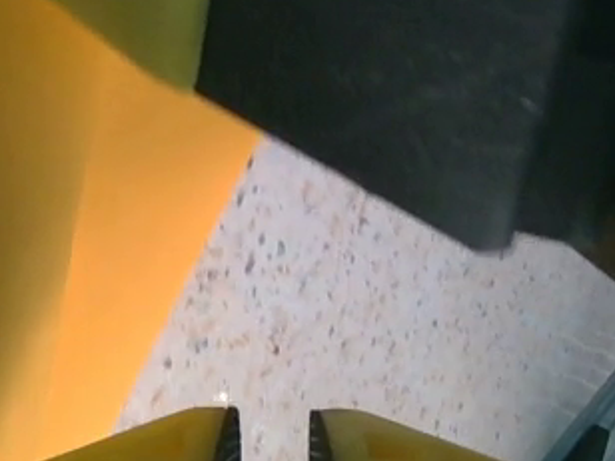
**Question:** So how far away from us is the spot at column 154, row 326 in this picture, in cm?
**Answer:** about 14.1 centimetres

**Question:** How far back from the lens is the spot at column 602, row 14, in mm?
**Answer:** about 72 millimetres

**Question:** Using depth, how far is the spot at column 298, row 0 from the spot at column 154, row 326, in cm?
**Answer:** about 9.1 centimetres

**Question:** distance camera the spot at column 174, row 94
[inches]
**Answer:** about 4.9 inches

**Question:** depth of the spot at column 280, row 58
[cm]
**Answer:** about 6.3 centimetres

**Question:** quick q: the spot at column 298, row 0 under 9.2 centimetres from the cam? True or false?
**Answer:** true

